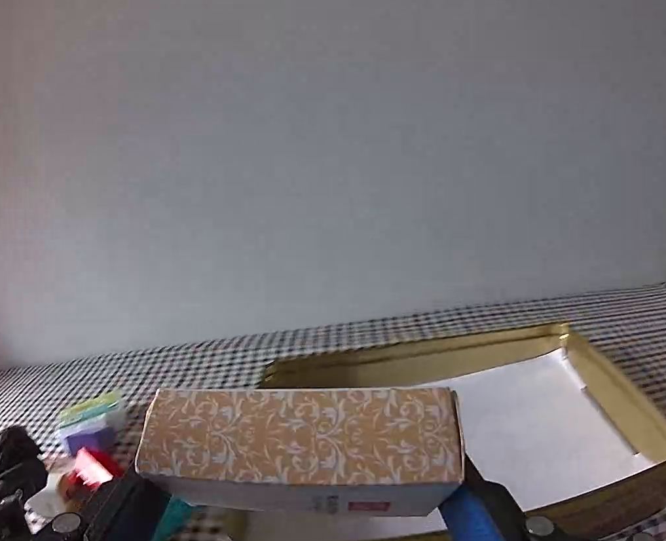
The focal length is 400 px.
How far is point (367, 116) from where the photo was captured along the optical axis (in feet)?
1.471

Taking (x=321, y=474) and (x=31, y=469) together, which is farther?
(x=31, y=469)

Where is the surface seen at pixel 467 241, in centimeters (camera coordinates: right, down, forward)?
(17.0, -4.0, 49.0)

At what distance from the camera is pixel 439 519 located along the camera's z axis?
20.7 centimetres

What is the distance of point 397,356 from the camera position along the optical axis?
0.345 m

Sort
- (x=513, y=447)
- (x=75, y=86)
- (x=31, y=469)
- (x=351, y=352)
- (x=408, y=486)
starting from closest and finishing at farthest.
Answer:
(x=408, y=486) → (x=31, y=469) → (x=513, y=447) → (x=351, y=352) → (x=75, y=86)

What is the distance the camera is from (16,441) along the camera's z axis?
0.539 feet

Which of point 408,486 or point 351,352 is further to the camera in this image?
point 351,352

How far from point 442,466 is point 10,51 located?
0.716 meters

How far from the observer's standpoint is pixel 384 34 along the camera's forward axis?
0.415 metres

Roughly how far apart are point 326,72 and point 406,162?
5.54 inches

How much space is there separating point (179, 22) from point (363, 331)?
0.456m

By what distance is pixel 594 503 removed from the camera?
151 mm

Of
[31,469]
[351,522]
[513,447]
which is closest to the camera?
[31,469]

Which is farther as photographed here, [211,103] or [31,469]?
[211,103]

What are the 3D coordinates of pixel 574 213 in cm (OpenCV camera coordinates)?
(32.6, -8.9, 47.4)

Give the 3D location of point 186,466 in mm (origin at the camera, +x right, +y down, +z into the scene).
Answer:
(-34, 45, 81)

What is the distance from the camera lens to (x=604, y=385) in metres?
0.256

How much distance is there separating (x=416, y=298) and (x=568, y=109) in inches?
13.13

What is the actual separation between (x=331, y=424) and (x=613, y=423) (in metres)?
0.284

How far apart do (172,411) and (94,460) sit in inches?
9.89

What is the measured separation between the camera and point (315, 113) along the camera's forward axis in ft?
1.473

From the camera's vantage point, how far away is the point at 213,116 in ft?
1.474
